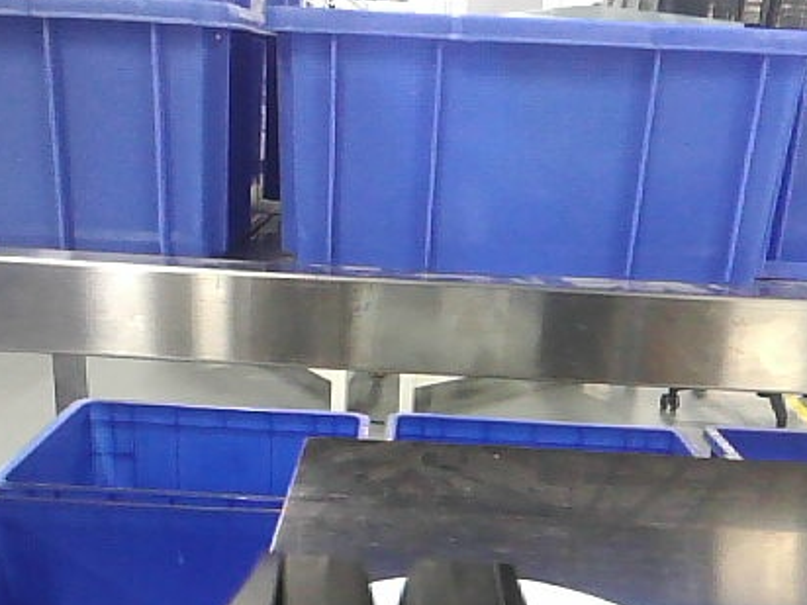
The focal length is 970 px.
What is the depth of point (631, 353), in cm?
58.6
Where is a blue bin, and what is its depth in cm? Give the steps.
Location: (473, 143)
Edges: (283, 136), (784, 157)
Span in the image = sqrt((784 - 283)^2 + (157 - 136)^2) = 501 px
Physical span: about 32.5 cm
Distance from the camera = focal length * physical span / span in the image = 970 * 32.5 / 501 = 62.9 cm
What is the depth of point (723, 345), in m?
0.583
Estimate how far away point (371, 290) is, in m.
0.586
